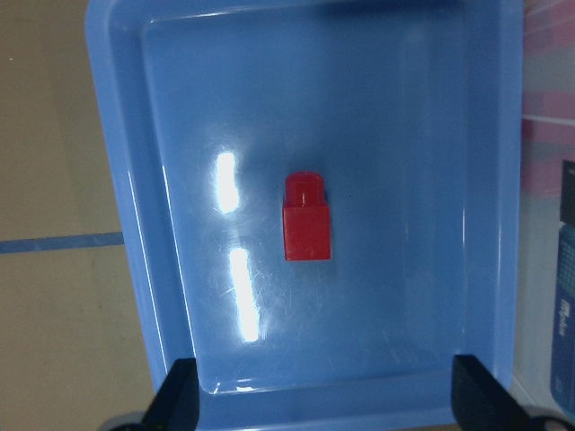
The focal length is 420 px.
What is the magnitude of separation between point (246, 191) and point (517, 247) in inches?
7.39

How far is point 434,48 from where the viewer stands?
0.277m

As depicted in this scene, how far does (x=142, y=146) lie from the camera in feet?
0.911

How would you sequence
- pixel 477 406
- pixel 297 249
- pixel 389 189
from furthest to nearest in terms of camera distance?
pixel 389 189 > pixel 297 249 > pixel 477 406

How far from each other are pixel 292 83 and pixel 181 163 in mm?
95

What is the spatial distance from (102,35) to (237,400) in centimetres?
27.8

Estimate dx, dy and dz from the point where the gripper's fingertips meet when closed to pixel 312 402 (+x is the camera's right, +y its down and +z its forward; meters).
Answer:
(0.005, 0.089, 0.168)

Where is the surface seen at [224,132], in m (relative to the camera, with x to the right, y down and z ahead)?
(-0.045, -0.059, 0.288)

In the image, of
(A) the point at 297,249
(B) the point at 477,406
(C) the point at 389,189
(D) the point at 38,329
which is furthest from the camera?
(D) the point at 38,329

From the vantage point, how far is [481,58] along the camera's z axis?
0.267 meters

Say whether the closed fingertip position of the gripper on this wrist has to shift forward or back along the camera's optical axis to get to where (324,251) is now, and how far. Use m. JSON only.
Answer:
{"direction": "forward", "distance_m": 0.117}

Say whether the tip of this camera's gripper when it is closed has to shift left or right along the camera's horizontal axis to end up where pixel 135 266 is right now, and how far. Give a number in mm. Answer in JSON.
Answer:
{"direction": "left", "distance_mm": 116}

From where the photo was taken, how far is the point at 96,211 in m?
0.300

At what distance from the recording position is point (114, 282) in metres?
0.314

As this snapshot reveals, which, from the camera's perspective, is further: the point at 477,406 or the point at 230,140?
the point at 230,140

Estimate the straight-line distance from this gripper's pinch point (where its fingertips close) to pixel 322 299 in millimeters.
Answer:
161

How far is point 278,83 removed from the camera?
0.921 feet

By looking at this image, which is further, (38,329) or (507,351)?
(38,329)

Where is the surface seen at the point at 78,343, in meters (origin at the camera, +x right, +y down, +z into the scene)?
(-0.166, 0.099, 0.326)

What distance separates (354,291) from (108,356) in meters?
0.200

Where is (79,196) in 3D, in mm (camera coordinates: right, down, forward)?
(-150, -15, 298)

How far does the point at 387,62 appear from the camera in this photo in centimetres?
27.9

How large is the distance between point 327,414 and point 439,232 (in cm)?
16.3

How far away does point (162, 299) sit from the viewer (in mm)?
297

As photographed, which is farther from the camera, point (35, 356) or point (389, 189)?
point (35, 356)

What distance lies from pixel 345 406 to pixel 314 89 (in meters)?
0.239

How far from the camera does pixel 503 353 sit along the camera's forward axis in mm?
297
